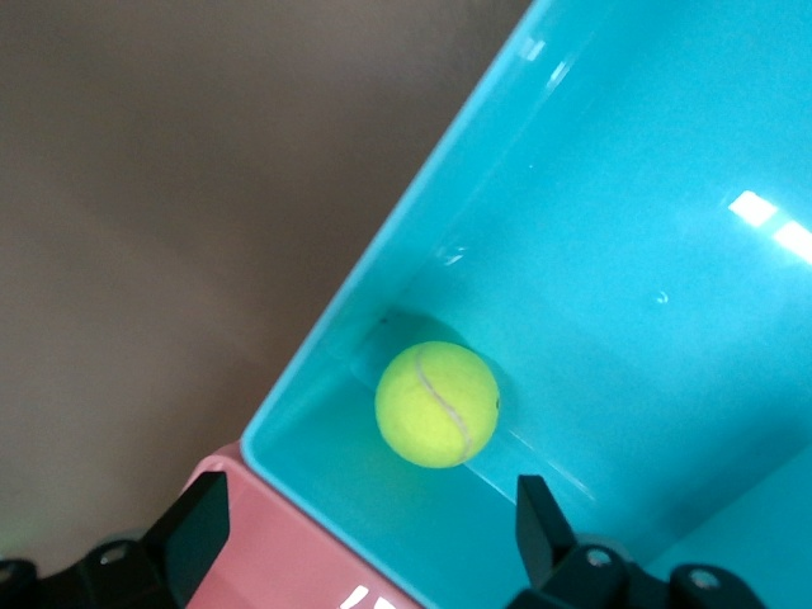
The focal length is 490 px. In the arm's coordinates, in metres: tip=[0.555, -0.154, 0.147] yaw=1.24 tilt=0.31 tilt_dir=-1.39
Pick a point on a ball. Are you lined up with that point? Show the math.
Ball: at (437, 405)
Where the gripper would land: (436, 375)
Error right in the image ≈ 0.003 m
Error up in the image ≈ -0.014 m
Image right, in the arm's axes = (cos(yaw), sin(yaw)) = (cos(1.24), sin(1.24)) = (0.325, 0.946)
Image up, in the arm's axes = (-sin(yaw), cos(yaw)) = (-0.946, 0.325)
Move = error right × image right + error up × image up = 0.003 × (0.325, 0.946) + (-0.014) × (-0.946, 0.325) = (0.014, -0.002) m
Goal = tip + move = (0.555, -0.154) + (0.014, -0.002) = (0.569, -0.156) m
Length of the move = √(0.014² + (-0.002)²) = 0.014 m
Lined up (within 0.02 m)? 0.014 < 0.02, so yes
